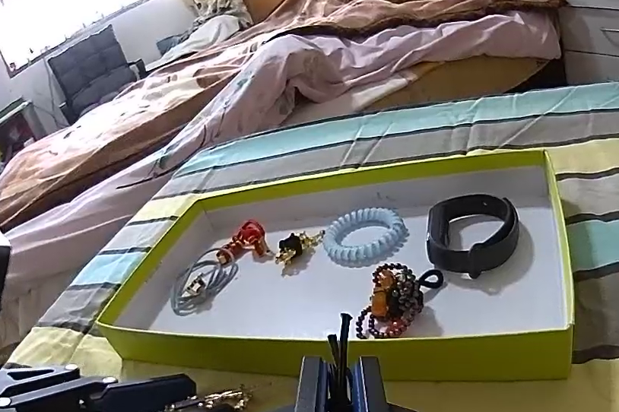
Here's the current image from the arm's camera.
If this photo were printed on thin paper, held up to a light and viewed from the back, on which side would the black wristband be: right or left?
=> Left.
Want the black wristband farther from the image centre? Push it from which side, left or right?
=> Left.
